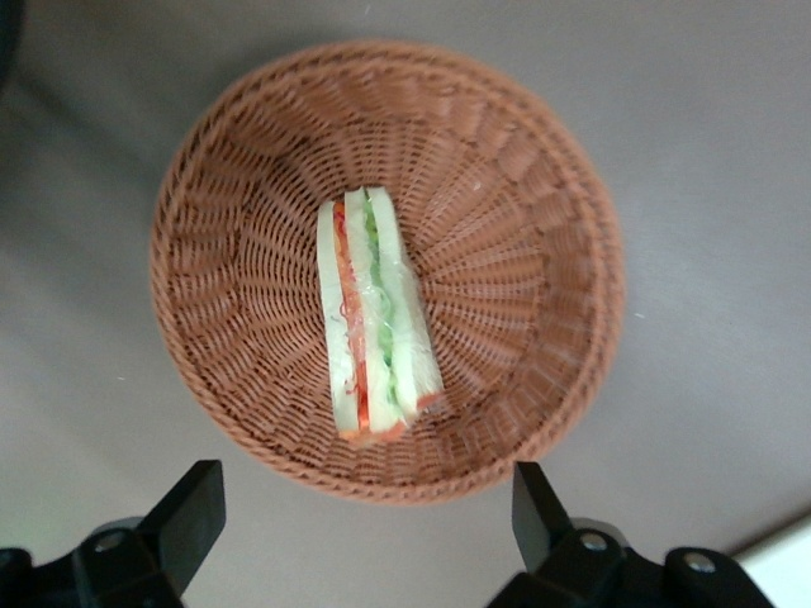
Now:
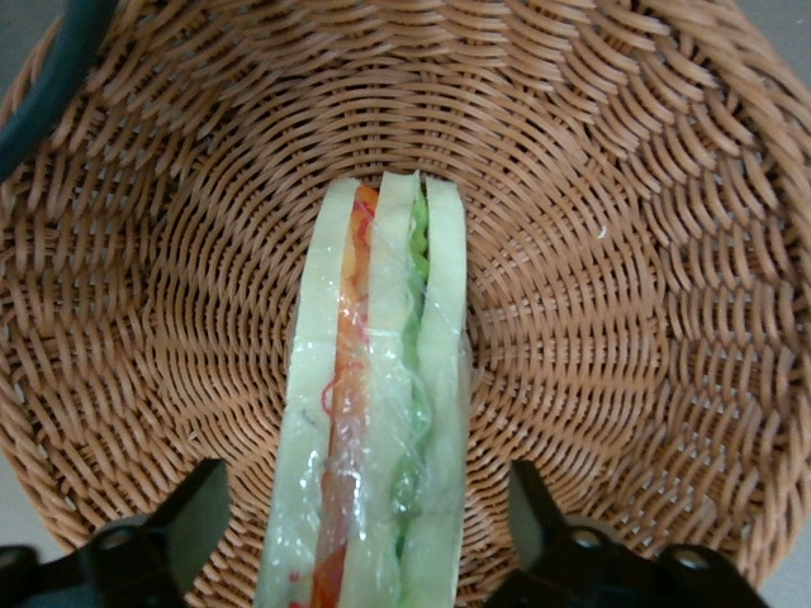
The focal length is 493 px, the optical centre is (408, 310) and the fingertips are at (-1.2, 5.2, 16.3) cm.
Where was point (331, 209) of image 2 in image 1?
[323, 220]
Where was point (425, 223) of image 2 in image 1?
[371, 213]
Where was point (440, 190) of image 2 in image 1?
[375, 193]
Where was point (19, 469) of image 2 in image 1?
[187, 379]
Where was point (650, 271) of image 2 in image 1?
[513, 199]
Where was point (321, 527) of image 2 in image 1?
[353, 361]
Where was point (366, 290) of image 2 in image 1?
[348, 256]
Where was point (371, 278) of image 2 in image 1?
[350, 249]
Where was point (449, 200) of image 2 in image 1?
[381, 198]
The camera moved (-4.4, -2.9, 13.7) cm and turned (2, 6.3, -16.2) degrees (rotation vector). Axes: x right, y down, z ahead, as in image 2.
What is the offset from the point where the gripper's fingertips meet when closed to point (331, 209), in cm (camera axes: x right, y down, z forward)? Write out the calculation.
In image 1: (323, 220)
Lens distortion: small
Corrected for the turn = (323, 220) rotated by (-2, -6.3, 16.2) degrees = (294, 208)
Disparity in x = 294 - 331 = -37 px
Pixels from centre = 294 - 408 = -114 px
Depth = (focal length * move right - pixels from centre * move ahead) / disparity = (493 * (-4.4) - (-114) * 13.7) / (-37) = (-2169.2 - (-1561.8)) / (-37) = -607.4 / (-37) = 16.4 cm
Right of the camera = (x - centre x) * depth / focal length = (331 - 408) * 16.4 / 493 = -2.6 cm
Down from the camera = (y - centre y) * depth / focal length = (209 - 310) * 16.4 / 493 = -3.4 cm
From the fingertips = (right, down, depth) - fingertips = (-2.6, -3.4, 16.4) - (-1.2, 5.2, 16.3) = (-1.4, -8.6, 0.1) cm
Between the fingers? no
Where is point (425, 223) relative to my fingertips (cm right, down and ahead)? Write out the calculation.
In image 1: (371, 213)
Lens distortion: small
Corrected for the turn = (371, 213) rotated by (-2, -6.3, 16.2) degrees = (343, 215)
Disparity in x = 343 - 425 = -82 px
Pixels from centre = 343 - 408 = -65 px
Depth = (focal length * move right - pixels from centre * move ahead) / disparity = (493 * (-4.4) - (-65) * 13.7) / (-82) = (-2169.2 - (-890.5)) / (-82) = -1278.7 / (-82) = 15.6 cm
Right of the camera = (x - centre x) * depth / focal length = (425 - 408) * 15.6 / 493 = 0.5 cm
Down from the camera = (y - centre y) * depth / focal length = (223 - 310) * 15.6 / 493 = -2.8 cm
From the fingertips = (right, down, depth) - fingertips = (0.5, -2.8, 15.6) - (-1.2, 5.2, 16.3) = (1.7, -8.0, -0.7) cm
Between the fingers? no
